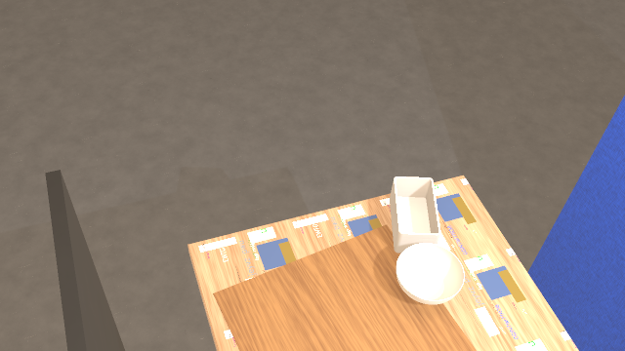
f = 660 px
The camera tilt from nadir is 41°.
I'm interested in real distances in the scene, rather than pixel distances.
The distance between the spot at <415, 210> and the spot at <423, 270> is 0.13 m.
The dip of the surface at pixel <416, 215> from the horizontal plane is 0°.
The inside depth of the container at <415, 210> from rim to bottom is 0.05 m.
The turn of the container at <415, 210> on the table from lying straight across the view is 90°.
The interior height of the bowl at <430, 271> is 0.04 m.
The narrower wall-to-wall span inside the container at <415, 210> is 0.06 m.
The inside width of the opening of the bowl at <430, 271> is 0.11 m.
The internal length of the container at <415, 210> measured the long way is 0.12 m.
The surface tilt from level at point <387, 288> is 0°.
